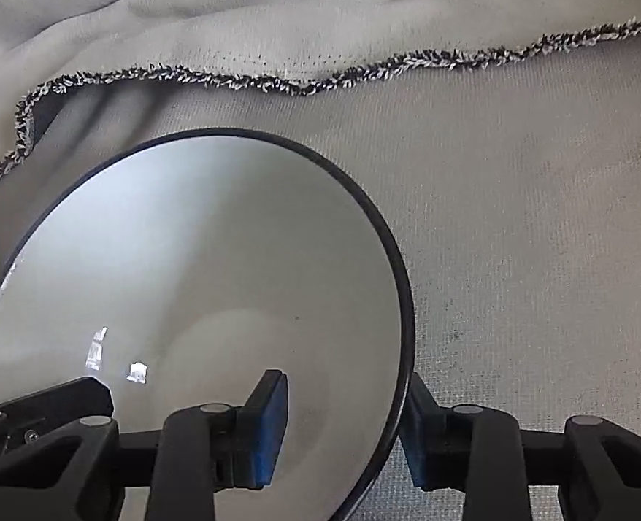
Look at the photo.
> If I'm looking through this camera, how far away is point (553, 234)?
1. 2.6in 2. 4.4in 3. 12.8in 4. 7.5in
4
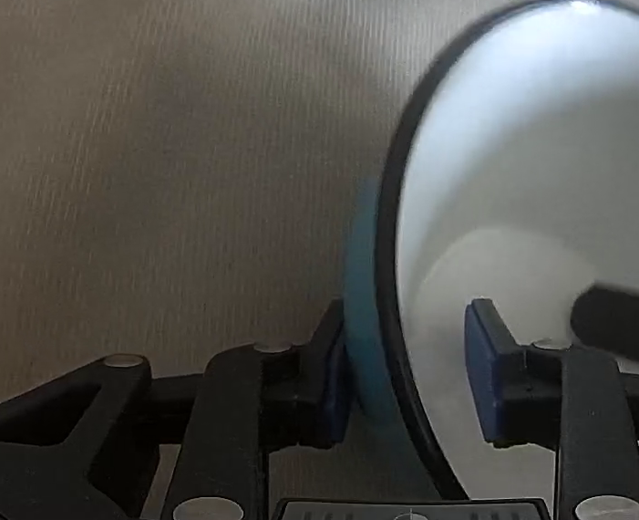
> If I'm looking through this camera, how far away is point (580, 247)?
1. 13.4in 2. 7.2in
2
